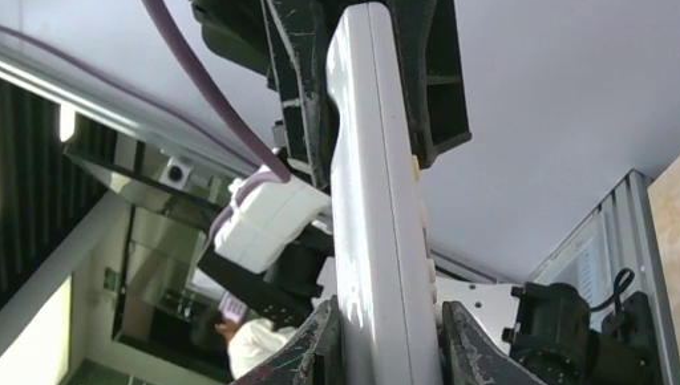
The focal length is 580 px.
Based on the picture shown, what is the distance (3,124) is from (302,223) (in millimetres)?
3495

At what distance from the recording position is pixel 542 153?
2.487ft

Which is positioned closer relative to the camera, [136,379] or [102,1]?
[102,1]

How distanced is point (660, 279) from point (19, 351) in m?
4.392

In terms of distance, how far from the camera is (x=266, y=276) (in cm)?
55.3

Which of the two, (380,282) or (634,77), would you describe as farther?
(634,77)

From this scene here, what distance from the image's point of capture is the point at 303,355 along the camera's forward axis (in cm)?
10.2

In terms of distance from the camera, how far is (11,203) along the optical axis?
3.750m

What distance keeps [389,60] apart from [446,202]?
2.352ft

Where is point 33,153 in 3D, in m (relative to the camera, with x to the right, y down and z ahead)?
(-1.850, -0.229, 3.768)

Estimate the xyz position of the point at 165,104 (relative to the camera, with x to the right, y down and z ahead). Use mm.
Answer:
(-251, -127, 884)

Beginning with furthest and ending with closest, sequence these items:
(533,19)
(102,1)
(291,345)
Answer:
(102,1), (533,19), (291,345)

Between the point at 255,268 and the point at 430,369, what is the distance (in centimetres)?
43.6

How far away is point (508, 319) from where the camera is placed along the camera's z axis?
0.511 m

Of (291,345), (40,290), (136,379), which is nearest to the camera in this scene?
(291,345)

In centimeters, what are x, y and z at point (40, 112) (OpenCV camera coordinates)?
(-175.8, -46.7, 367.2)

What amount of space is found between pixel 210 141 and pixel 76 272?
12.957ft

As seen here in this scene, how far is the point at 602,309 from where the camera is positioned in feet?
2.107

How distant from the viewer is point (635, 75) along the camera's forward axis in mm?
654

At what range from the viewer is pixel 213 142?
895 millimetres

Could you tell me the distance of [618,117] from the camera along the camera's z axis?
2.275ft

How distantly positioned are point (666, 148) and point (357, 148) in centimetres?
69.5

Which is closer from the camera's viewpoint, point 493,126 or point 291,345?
point 291,345
